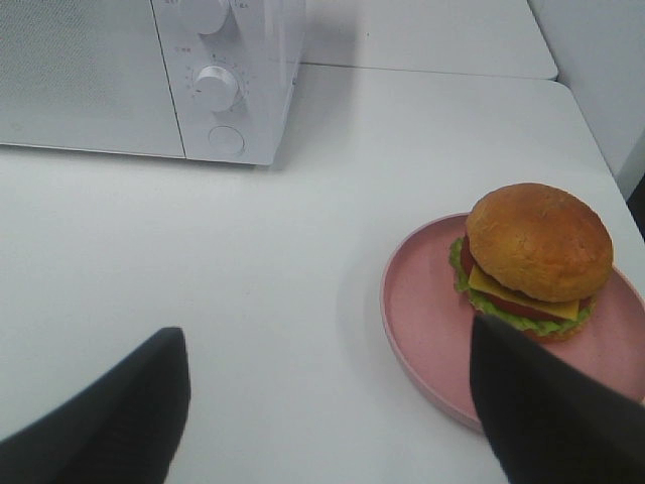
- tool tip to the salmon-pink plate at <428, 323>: 0.31 meters
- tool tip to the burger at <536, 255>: 0.28 meters
